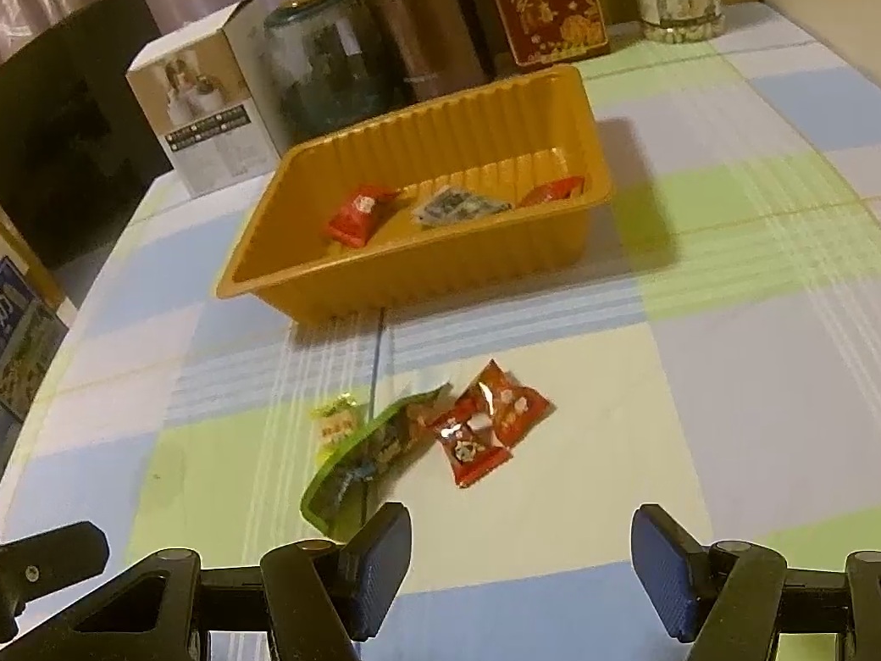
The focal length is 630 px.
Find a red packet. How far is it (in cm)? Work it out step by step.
Location: (515, 408)
Endpoints: (475, 380), (531, 427)
Size in the image = sqrt((531 - 475)^2 + (427 - 380)^2) = 73 px
Physical size ≈ 3.9 cm
Distance = focal length * physical size / size in the image = 630 * 3.9 / 73 = 33.7 cm
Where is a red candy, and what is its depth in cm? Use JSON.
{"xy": [355, 220], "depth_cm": 49.8}
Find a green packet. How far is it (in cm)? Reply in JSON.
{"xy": [332, 503], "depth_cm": 31.0}
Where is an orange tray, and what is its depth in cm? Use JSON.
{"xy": [496, 140], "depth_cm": 51.8}
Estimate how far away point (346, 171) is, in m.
0.533
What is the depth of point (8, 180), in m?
0.770
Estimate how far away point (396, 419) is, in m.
0.331
